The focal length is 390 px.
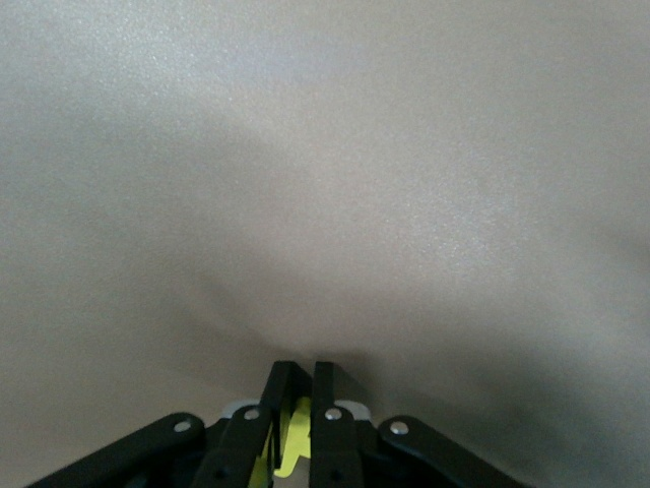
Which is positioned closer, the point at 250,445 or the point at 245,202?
the point at 250,445

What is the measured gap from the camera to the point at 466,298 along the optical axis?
15.5 cm

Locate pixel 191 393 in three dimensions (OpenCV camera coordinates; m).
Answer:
(-0.054, 0.058, 0.155)

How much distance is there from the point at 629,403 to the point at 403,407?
9.6 cm

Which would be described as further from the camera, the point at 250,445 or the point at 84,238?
the point at 84,238

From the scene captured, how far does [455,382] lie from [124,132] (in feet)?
0.522

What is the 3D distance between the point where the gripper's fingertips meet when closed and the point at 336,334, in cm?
3.3

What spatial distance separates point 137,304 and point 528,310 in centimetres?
15.3

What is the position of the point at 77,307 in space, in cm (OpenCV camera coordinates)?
(-9.6, 2.3, 14.9)

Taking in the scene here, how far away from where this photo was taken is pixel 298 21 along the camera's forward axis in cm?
13.8

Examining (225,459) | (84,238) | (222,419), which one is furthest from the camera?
(84,238)

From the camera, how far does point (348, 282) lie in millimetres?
152

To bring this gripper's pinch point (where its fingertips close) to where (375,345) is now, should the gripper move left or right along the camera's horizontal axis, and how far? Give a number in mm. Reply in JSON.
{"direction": "right", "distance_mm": 29}

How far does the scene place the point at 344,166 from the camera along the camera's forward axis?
146mm

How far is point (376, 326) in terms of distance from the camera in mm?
155

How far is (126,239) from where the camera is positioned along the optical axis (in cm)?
14.6

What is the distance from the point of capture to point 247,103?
141 mm

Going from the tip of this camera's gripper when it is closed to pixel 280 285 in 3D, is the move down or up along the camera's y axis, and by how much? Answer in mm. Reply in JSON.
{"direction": "up", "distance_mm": 48}

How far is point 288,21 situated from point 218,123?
43 millimetres

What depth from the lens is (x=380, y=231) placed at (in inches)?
5.90

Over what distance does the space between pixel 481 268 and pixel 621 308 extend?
0.201ft

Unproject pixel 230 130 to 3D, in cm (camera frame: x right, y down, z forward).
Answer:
(-3.6, -4.3, 14.2)

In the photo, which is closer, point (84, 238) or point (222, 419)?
point (222, 419)

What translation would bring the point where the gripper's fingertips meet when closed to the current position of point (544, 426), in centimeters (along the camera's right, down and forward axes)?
(10.2, 1.3, 0.0)

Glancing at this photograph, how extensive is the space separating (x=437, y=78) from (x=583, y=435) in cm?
15.9

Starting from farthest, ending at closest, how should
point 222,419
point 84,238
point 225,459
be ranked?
point 84,238 > point 222,419 > point 225,459

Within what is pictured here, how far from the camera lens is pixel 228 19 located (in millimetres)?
137
